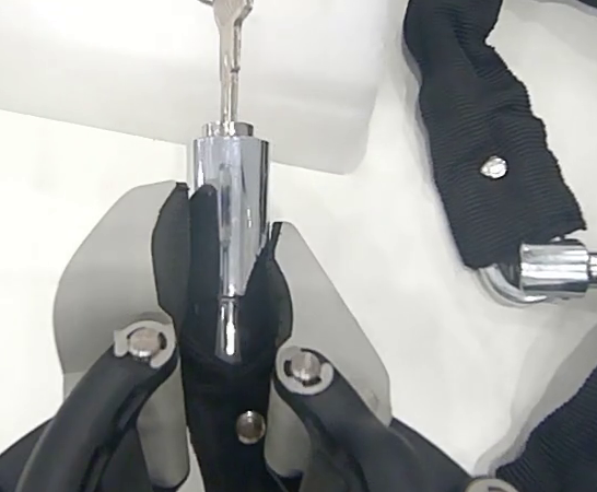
Input: Say which is nearer to the lens: the spot at (140, 67) or the spot at (442, 89).
Output: Of the spot at (442, 89) and the spot at (140, 67), the one nearer the lens is the spot at (140, 67).
Input: Compare the spot at (460, 483) with the spot at (584, 83): which one is closer to the camera?
Output: Weighing the spot at (460, 483) against the spot at (584, 83) for camera distance, the nearer is the spot at (460, 483).
Input: How far is it from the spot at (140, 67) over to the spot at (460, 483) in meters?
Output: The Euclidean distance from the spot at (140, 67) to the spot at (460, 483) measures 0.115 metres.
Input: farther from camera: the spot at (366, 366) or the spot at (272, 92)?
Output: Comparing how far the spot at (366, 366) and the spot at (272, 92) are from the camera, the farther is the spot at (272, 92).
Input: How far would I have to move to get from the spot at (584, 83) to the spot at (221, 249) in a straight line in meters?
Output: The distance of the spot at (584, 83) from the spot at (221, 249) is about 0.147 metres.
Input: Guess how far the spot at (221, 249) is from the lens. In meters, please.
Output: The image puts the spot at (221, 249) at a depth of 0.107 metres.
Input: Straight-line distance, the spot at (366, 366) to the spot at (272, 92) in meters?
Output: The straight-line distance between the spot at (366, 366) and the spot at (272, 92) is 0.075 metres.
